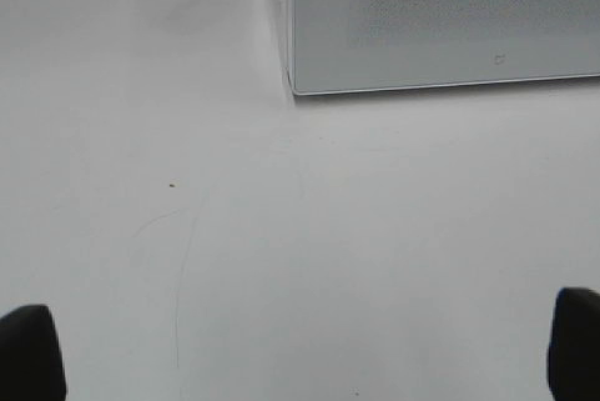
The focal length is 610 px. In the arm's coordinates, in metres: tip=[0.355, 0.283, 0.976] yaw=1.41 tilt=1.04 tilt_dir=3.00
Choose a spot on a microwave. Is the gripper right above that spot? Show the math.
Microwave: pixel (484, 3)
Where the gripper would land: below the picture
Offset right in the picture ≈ 0.136 m
Offset up in the picture ≈ 0.367 m
Picture right, in the arm's axes = (cos(yaw), sin(yaw)) = (cos(1.41), sin(1.41)) = (0.160, 0.987)
Picture up, in the arm's axes = (-sin(yaw), cos(yaw)) = (-0.987, 0.160)
Move = offset right * picture right + offset up * picture up = 0.136 * (0.160, 0.987) + 0.367 * (-0.987, 0.160) = (-0.340, 0.193) m
Target = tip + move = (0.355, 0.283) + (-0.340, 0.193) = (0.015, 0.476) m
Distance to move = sqrt((-0.340)^2 + 0.193^2) = 0.391 m
Lined up (within 0.02 m)? 0.391 >= 0.02, so no
